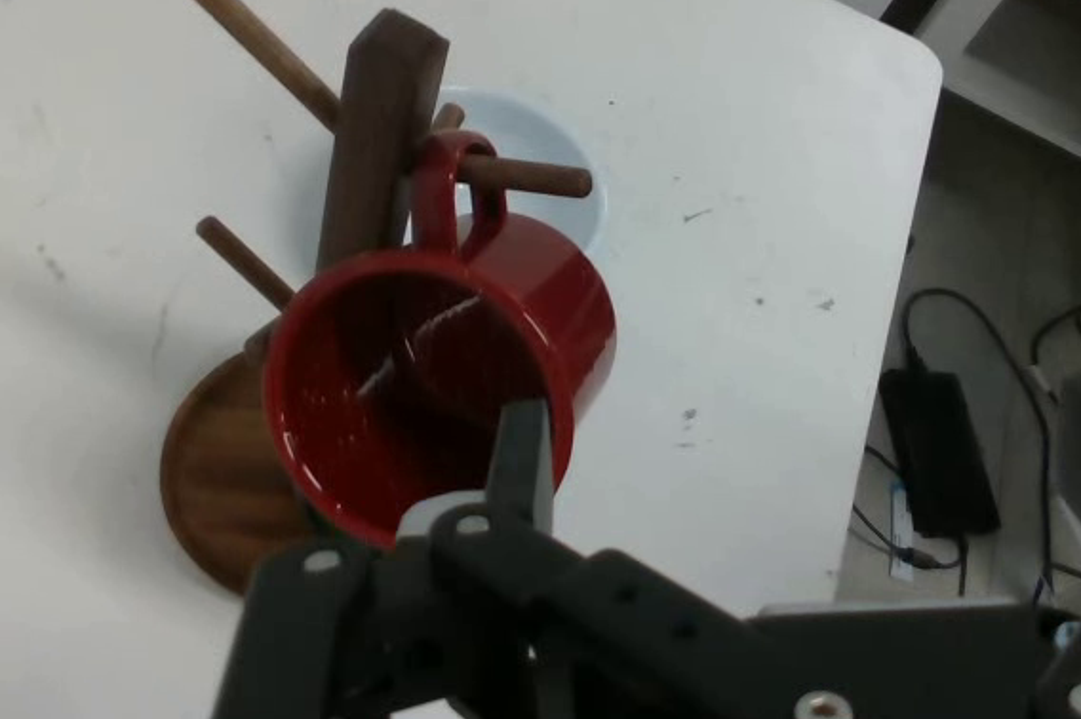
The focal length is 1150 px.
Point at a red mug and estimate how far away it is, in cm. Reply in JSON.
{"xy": [400, 352], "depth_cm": 42.6}
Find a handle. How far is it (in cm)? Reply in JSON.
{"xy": [438, 162], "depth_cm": 35.4}
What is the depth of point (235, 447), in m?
0.550
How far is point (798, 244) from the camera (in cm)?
75.6
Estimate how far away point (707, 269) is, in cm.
72.1
